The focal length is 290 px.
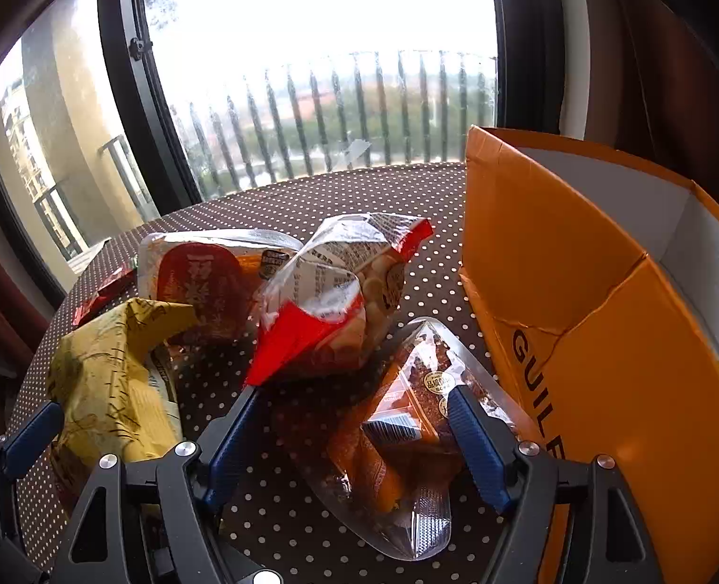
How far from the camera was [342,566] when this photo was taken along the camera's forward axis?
93mm

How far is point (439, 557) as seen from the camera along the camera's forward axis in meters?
0.092

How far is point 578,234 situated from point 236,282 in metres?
0.183

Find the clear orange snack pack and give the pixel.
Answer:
(401, 429)

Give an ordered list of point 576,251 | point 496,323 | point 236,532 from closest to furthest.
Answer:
point 576,251
point 236,532
point 496,323

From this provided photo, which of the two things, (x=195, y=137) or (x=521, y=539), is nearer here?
(x=521, y=539)

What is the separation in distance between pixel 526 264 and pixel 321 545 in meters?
0.166

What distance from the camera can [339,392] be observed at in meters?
0.166

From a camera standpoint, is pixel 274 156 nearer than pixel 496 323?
No

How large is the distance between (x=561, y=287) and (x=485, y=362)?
0.089 metres

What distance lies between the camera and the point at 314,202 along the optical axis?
1.147ft

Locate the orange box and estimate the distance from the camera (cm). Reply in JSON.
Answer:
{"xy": [595, 321], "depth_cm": 7.3}

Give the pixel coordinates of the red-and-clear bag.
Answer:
(340, 298)

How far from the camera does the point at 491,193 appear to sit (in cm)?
13.7

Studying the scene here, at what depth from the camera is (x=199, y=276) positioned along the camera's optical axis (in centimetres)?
17.2

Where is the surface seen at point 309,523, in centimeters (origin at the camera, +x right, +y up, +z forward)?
(-2.5, -11.4, 11.1)

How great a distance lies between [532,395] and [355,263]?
114mm

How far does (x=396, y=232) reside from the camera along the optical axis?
0.583 ft

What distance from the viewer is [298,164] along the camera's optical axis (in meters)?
0.609

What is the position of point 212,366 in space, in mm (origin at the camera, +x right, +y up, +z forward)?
(-106, -52, 188)
